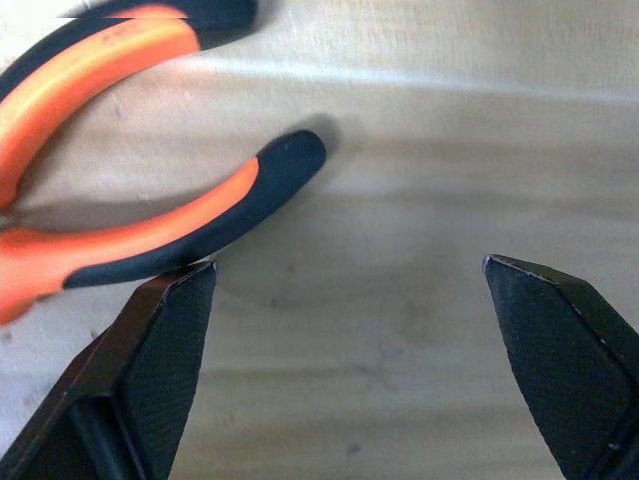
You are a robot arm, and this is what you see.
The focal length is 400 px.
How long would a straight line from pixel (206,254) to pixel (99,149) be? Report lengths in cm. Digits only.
3.6

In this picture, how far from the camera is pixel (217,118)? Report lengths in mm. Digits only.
100

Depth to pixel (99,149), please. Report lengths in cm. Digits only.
9.5

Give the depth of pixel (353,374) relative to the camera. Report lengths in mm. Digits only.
116

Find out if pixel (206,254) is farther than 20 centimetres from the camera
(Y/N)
N.

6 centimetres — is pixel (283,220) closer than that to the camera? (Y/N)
N.

